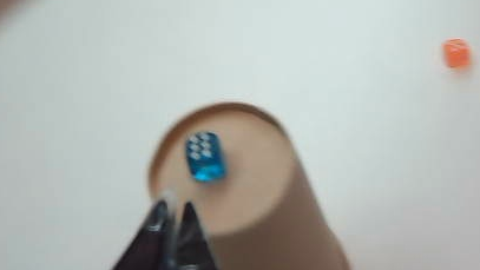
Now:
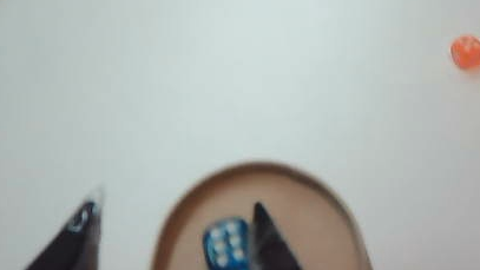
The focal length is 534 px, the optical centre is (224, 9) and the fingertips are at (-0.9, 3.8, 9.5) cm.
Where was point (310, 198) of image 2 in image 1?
[267, 129]
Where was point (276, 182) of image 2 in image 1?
[247, 117]
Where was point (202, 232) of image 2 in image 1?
[186, 138]
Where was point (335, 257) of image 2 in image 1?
[273, 166]
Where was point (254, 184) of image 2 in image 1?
[231, 117]
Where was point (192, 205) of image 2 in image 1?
[187, 125]
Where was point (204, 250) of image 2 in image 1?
[184, 148]
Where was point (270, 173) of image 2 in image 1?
[243, 112]
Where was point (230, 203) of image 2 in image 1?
[212, 126]
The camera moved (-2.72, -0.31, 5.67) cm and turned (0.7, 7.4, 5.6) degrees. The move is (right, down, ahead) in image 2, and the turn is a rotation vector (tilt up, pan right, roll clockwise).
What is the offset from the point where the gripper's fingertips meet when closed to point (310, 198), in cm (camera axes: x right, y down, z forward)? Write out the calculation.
Same point in image 1: (267, 129)
Lens distortion: small
Without the rotation = (267, 129) rotated by (-0.7, -7.4, -5.6) degrees = (210, 134)
Disparity in x = 210 - 310 = -100 px
Pixels from centre = 210 - 224 = -14 px
Depth = (focal length * move right - pixels from centre * move ahead) / disparity = (534 * (-2.72) - (-14) * 5.67) / (-100) = (-1452.48 - (-79.38)) / (-100) = -1373.1 / (-100) = 13.7 cm
Right of the camera = (x - centre x) * depth / focal length = (310 - 224) * 13.7 / 534 = 2.2 cm
Down from the camera = (y - centre y) * depth / focal length = (198 - 9) * 13.7 / 534 = 4.8 cm
From the fingertips = (right, down, depth) - fingertips = (2.2, 4.8, 13.7) - (-0.9, 3.8, 9.5) = (3.1, 1.0, 4.2) cm
Between the fingers? no
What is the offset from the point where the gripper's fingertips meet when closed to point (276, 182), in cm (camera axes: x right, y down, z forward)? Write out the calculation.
Same point in image 1: (247, 117)
Lens distortion: small
Without the rotation = (247, 117) rotated by (-0.7, -7.4, -5.6) degrees = (189, 125)
Disparity in x = 189 - 276 = -87 px
Pixels from centre = 189 - 224 = -35 px
Depth = (focal length * move right - pixels from centre * move ahead) / disparity = (534 * (-2.72) - (-35) * 5.67) / (-87) = (-1452.48 - (-198.45)) / (-87) = -1254.03 / (-87) = 14.4 cm
Right of the camera = (x - centre x) * depth / focal length = (276 - 224) * 14.4 / 534 = 1.4 cm
Down from the camera = (y - centre y) * depth / focal length = (182 - 9) * 14.4 / 534 = 4.7 cm
From the fingertips = (right, down, depth) - fingertips = (1.4, 4.7, 14.4) - (-0.9, 3.8, 9.5) = (2.3, 0.9, 4.9) cm
Between the fingers? no
